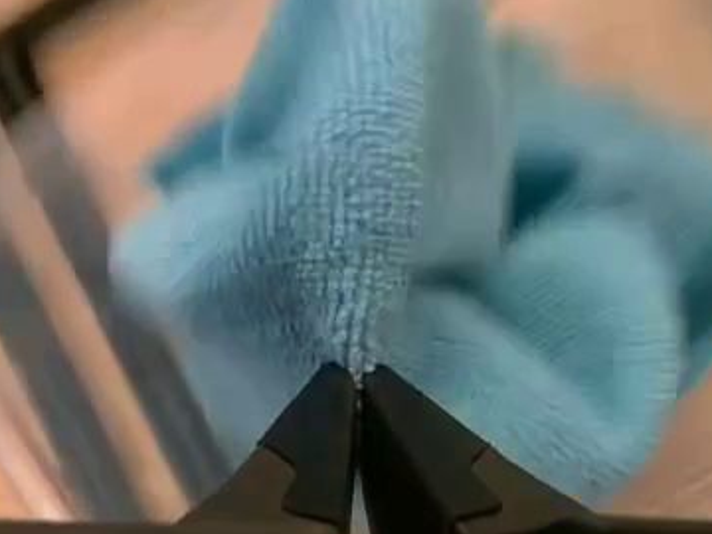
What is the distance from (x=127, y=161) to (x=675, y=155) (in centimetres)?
25.6

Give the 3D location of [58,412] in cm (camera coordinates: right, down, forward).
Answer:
(-16.3, 8.0, 33.5)

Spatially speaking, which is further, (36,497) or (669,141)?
(36,497)

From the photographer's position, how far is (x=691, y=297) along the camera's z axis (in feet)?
0.61

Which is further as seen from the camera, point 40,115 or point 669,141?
point 40,115

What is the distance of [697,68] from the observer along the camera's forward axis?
30.6 centimetres

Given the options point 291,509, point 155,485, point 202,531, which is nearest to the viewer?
point 202,531

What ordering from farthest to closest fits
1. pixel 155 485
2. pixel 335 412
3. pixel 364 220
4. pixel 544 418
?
pixel 155 485 > pixel 544 418 > pixel 364 220 > pixel 335 412

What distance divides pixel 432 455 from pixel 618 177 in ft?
0.45

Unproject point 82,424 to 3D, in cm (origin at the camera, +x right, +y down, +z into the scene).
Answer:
(-14.9, 8.5, 33.3)

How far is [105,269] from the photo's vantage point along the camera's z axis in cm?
33.3

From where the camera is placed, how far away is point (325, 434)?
76 millimetres

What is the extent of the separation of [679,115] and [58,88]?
1.019 feet

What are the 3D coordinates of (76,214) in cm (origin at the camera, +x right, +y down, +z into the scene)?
(-15.2, -2.8, 33.6)

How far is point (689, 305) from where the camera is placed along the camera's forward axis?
185 millimetres

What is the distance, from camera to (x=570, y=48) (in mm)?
311

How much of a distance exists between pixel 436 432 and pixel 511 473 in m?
0.01

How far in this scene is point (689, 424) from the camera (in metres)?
0.31

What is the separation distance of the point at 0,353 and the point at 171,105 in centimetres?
16.6

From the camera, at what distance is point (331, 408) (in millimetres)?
84

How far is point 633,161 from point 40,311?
0.30 meters

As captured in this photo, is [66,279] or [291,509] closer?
[291,509]

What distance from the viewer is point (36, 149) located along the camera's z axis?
0.34 metres
